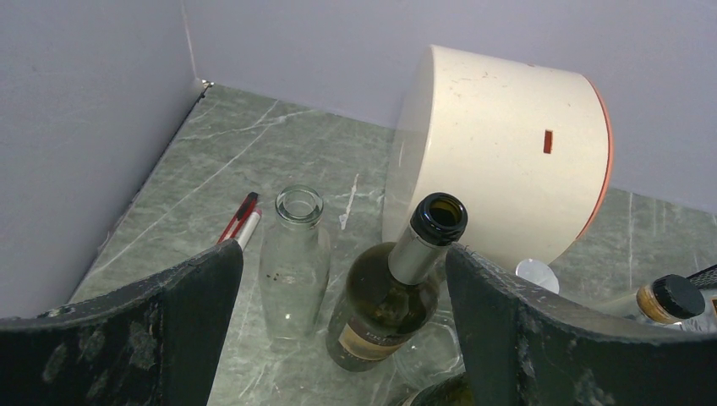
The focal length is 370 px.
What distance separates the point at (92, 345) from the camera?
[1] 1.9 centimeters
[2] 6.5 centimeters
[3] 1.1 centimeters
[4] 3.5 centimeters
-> 2
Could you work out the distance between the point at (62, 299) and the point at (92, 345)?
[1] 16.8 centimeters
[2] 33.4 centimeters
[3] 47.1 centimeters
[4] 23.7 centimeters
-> 3
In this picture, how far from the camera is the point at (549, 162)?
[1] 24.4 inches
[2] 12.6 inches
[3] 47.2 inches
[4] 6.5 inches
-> 2
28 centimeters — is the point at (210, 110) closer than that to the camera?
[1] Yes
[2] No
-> 2
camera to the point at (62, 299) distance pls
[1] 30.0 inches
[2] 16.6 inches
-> 2
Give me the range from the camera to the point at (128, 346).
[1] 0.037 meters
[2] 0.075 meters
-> 2
